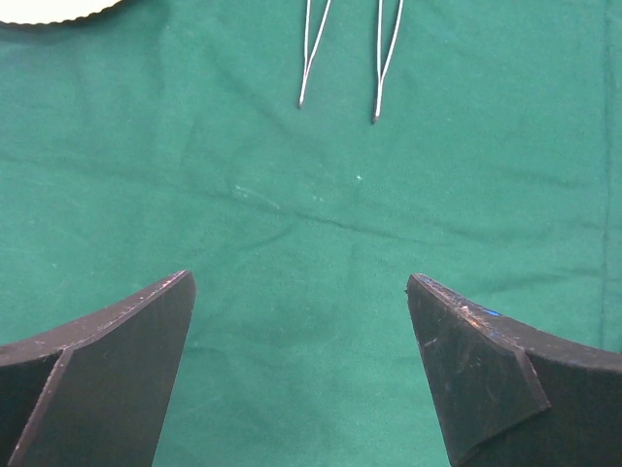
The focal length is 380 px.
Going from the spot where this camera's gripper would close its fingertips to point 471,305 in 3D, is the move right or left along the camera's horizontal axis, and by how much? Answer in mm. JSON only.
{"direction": "right", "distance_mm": 49}

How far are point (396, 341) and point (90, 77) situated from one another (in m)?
0.262

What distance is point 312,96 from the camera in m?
0.264

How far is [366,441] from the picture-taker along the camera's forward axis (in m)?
0.225

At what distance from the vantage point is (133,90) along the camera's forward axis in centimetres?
25.1

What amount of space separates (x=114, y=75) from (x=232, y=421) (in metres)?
0.233

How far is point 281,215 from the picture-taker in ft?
0.805

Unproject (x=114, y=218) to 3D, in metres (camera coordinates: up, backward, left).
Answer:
(0.012, -0.234, 0.117)

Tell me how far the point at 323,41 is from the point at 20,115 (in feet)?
0.680

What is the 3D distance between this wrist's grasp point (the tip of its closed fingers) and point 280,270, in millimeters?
90

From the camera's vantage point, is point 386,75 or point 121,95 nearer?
point 121,95

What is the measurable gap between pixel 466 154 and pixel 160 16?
23.6 cm

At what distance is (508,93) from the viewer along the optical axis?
0.922 ft

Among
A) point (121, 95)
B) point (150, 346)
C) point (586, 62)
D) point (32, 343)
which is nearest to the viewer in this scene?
point (32, 343)

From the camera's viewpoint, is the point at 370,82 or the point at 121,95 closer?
the point at 121,95

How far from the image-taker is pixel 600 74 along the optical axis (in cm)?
29.3

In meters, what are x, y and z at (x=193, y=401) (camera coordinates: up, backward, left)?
(-0.095, -0.219, 0.063)

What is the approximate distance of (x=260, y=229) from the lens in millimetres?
242

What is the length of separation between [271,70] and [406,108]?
0.324 feet

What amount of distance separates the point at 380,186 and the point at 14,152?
0.770 feet

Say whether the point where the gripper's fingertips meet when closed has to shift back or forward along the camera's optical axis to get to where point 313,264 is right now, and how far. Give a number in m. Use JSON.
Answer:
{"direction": "forward", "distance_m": 0.092}

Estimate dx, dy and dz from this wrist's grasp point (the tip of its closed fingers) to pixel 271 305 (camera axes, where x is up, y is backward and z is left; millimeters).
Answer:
(-24, -85, 18)

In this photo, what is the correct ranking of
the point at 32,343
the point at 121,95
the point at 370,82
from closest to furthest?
1. the point at 32,343
2. the point at 121,95
3. the point at 370,82

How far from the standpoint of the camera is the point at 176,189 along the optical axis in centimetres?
24.2

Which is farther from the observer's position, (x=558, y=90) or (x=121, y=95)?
(x=558, y=90)

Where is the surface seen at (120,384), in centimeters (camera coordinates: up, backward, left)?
(-3.6, -9.1, 4.4)

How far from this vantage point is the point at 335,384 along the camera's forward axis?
0.229m
